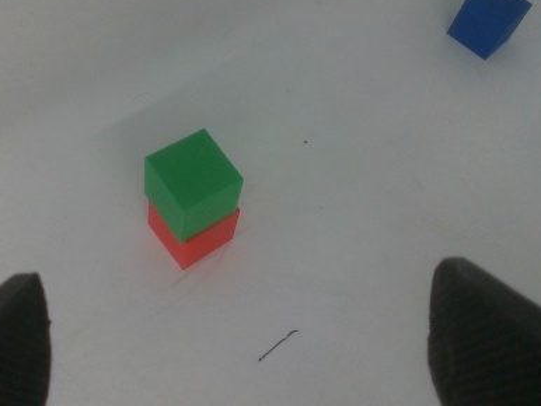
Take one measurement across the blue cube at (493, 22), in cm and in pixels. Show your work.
Actual size ≈ 5.6 cm
Edges: (464, 2), (510, 34)
Size in pixels = √((510 - 464)² + (34 - 2)²) = 56 px
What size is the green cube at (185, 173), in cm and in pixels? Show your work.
Actual size ≈ 6.6 cm
Edges: (167, 147), (217, 220)
Size in pixels = √((217 - 167)² + (220 - 147)²) = 88 px
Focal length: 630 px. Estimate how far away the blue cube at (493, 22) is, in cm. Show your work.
Distance from the camera = focal length × actual size / size in pixels = 630 × 5.6 / 56 = 63.0 cm
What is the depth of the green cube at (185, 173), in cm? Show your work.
Distance from the camera = focal length × actual size / size in pixels = 630 × 6.6 / 88 = 47.2 cm
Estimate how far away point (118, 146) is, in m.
0.579
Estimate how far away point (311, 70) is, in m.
0.671
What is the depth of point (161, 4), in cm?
69.7
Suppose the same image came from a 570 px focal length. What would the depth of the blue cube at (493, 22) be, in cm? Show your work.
Distance from the camera = focal length × actual size / size in pixels = 570 × 5.6 / 56 = 57.0 cm
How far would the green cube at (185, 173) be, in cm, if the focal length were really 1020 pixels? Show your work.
Distance from the camera = focal length × actual size / size in pixels = 1020 × 6.6 / 88 = 76.5 cm
